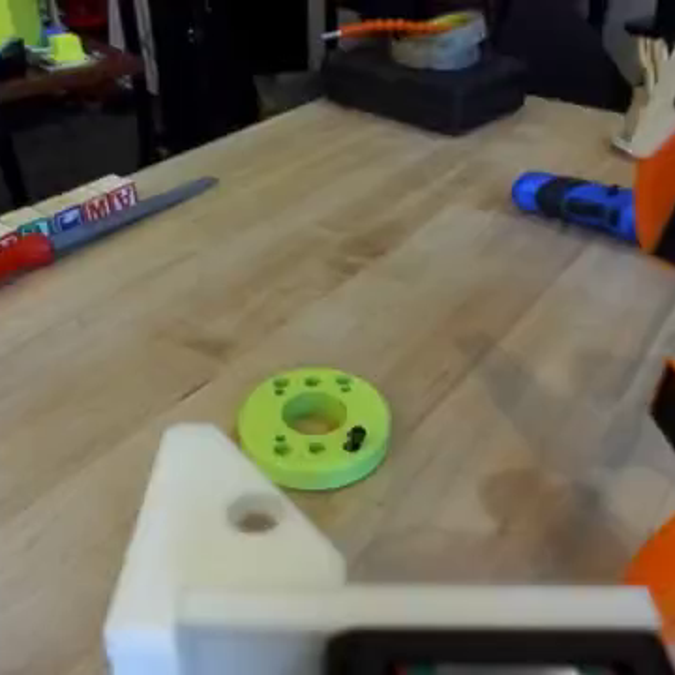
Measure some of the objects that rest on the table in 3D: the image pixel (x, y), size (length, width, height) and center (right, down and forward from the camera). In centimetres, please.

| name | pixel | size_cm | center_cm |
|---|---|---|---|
| lime green plastic disc | [308, 428] | [8.4, 8.4, 2.5] | [-1.3, 5.4, 39.5] |

